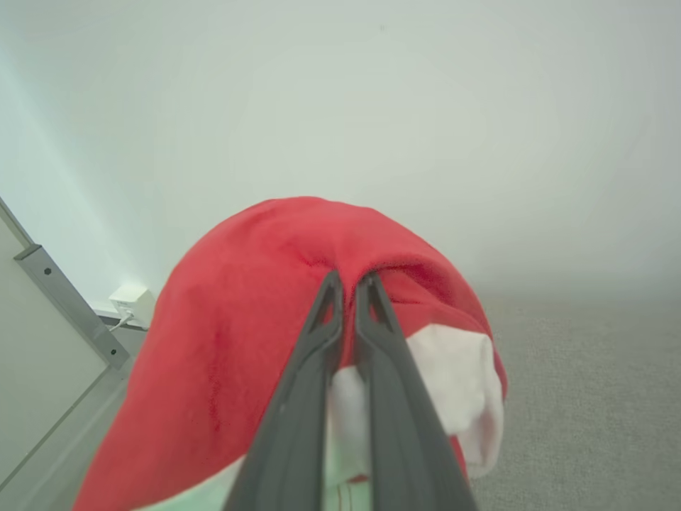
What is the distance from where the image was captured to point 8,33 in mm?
513

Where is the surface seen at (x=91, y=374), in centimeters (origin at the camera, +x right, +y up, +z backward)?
(-49.0, -23.3, -65.3)

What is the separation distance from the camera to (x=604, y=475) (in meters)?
0.217

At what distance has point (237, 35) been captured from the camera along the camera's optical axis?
42.2 centimetres

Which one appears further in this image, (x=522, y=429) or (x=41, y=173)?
(x=41, y=173)

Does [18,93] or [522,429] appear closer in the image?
[522,429]

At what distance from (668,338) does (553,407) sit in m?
0.161

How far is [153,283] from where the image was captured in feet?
2.384

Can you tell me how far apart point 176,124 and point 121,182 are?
0.603ft

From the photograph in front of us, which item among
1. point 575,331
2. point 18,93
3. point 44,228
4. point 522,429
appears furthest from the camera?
point 44,228

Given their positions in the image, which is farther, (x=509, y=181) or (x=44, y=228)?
(x=44, y=228)

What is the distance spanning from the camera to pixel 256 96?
0.454 m

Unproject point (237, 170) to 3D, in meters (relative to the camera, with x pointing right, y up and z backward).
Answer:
(-0.154, 0.127, -0.520)

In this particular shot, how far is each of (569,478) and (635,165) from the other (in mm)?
331

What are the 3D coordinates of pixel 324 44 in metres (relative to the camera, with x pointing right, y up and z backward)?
(-0.019, 0.242, -0.398)

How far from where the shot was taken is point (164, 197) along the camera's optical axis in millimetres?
593

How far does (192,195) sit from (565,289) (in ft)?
1.905

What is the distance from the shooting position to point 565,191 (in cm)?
39.8

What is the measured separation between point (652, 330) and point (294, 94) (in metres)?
0.476

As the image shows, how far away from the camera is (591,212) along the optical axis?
1.311 feet

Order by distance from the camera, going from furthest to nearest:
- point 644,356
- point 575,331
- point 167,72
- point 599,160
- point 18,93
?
point 18,93 > point 167,72 > point 599,160 > point 575,331 > point 644,356

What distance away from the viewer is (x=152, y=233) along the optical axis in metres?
0.648

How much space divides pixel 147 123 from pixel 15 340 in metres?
0.444
